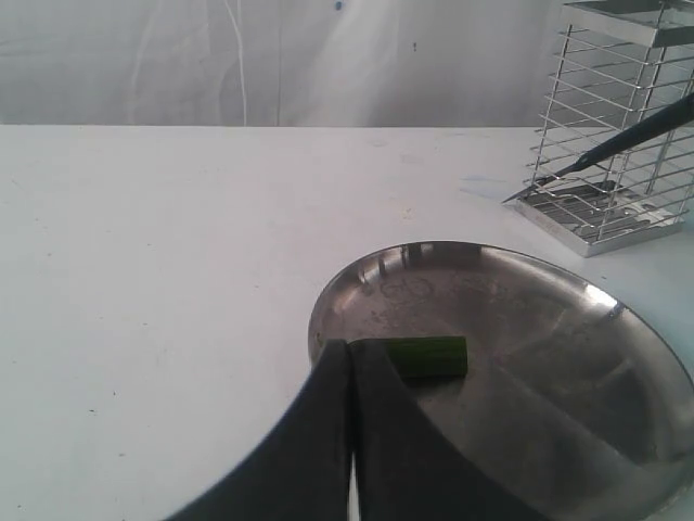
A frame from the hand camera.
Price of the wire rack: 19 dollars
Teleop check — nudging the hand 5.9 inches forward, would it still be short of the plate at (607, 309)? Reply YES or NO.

YES.

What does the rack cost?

The rack costs 19 dollars.

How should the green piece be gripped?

Gently, across its narrow sides

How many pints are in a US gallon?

Eight pints

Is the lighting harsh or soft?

Fairly soft and even

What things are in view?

A round metal dish, a green cylindrical piece, a wire rack, a dark pointed tool and dark gripper fingers on a white table.

